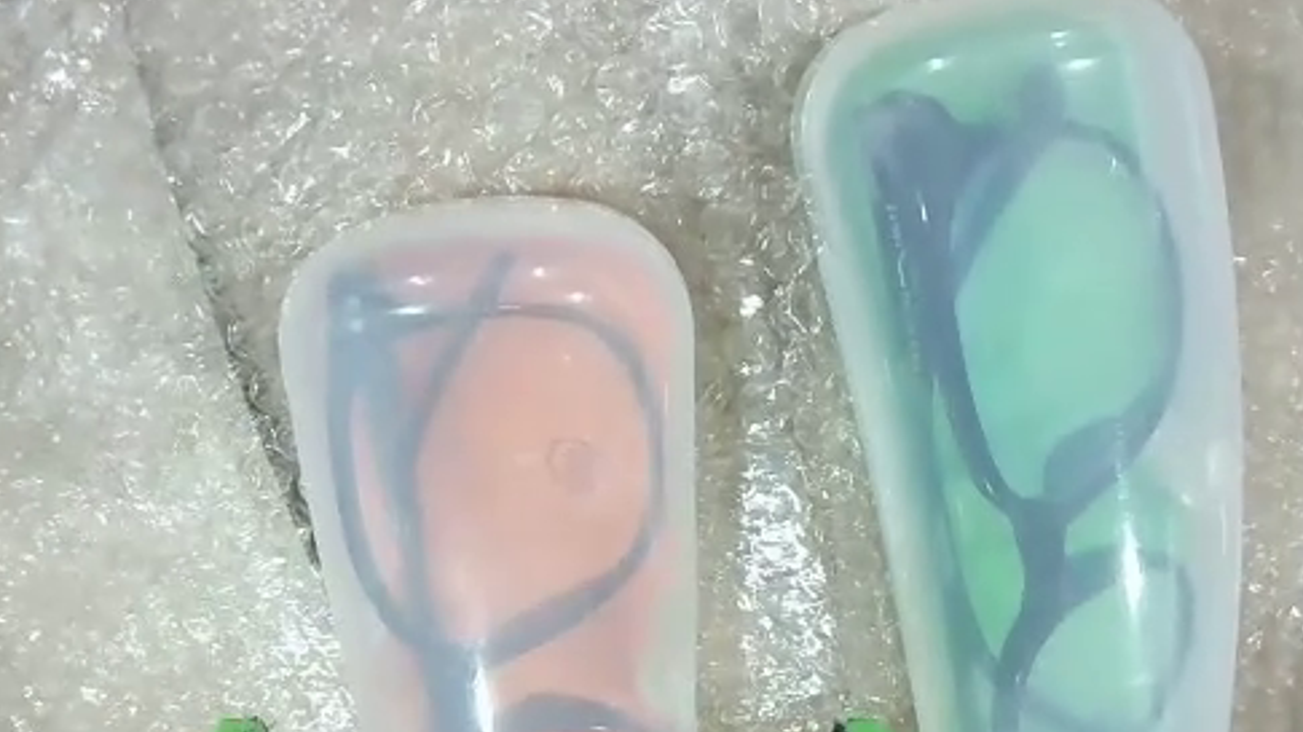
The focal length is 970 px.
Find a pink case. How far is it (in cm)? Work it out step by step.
Position in the image: (502, 612)
Endpoints: (334, 608), (696, 599)
Size in the image = sqrt((696 - 334)^2 + (608 - 599)^2) = 362 px
True size: about 6.6 cm
Distance = focal length * true size / size in the image = 970 * 6.6 / 362 = 17.7 cm
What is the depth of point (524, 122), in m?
0.143
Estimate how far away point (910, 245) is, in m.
0.129
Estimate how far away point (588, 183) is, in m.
0.147
